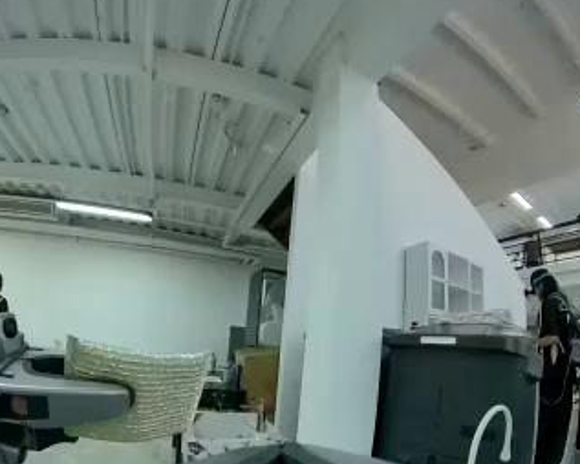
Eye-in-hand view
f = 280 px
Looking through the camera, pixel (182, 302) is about 3.61 meters away.
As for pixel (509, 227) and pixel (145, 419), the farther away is pixel (509, 227).
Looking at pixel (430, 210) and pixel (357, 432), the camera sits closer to pixel (357, 432).
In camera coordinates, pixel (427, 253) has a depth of 2.09 meters.
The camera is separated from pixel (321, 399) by 0.79 meters.
